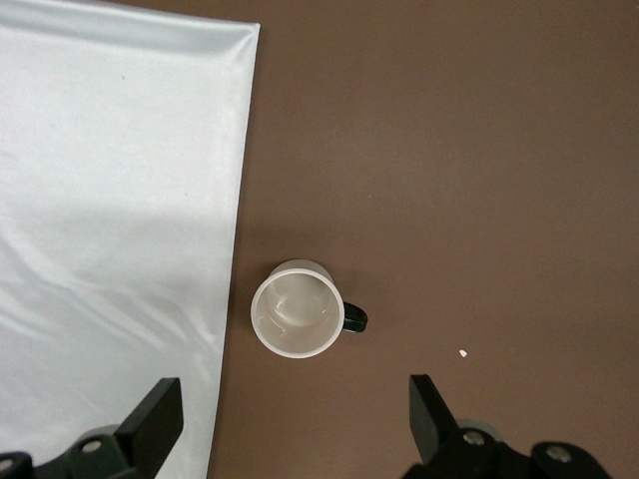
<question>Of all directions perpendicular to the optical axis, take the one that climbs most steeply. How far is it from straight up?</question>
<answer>84°</answer>
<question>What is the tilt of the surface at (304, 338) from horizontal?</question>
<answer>90°</answer>
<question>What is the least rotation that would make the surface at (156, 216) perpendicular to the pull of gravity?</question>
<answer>0°</answer>
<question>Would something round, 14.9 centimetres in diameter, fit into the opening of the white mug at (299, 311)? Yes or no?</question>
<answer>no</answer>
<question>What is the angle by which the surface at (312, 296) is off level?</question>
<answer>2°</answer>
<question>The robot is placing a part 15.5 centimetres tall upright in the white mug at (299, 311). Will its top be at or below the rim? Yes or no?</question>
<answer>no</answer>
